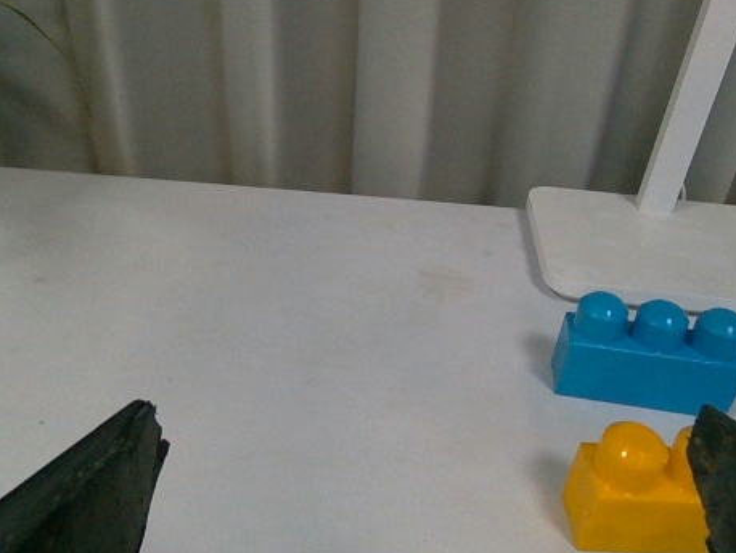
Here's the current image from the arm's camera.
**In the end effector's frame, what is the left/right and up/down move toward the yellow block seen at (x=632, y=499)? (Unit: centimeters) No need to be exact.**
right 10cm / down 13cm

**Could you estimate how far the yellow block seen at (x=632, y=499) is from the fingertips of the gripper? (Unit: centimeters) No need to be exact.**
20cm

